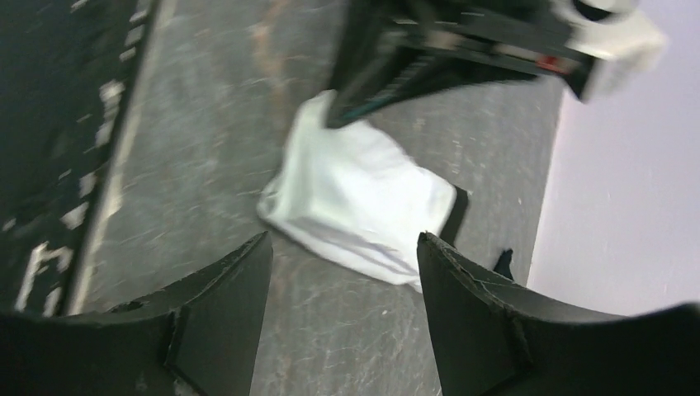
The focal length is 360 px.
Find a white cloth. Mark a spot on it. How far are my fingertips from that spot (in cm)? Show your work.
Where the fingertips would meet: pixel (344, 239), depth ~ 15.0 cm
White cloth: pixel (351, 198), depth ~ 21.8 cm
Ahead = object depth - fingertip depth = 21.8 - 15.0 = 6.8 cm
Right of the fingertips ~ 0.3 cm
Down from the fingertips ~ -1.7 cm
Distance = sqrt(ahead**2 + right**2 + down**2) = sqrt(6.8**2 + 0.3**2 + (-1.7)**2) = 7.0 cm
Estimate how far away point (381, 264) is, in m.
0.260
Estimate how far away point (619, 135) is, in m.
0.645
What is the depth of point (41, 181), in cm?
12.5
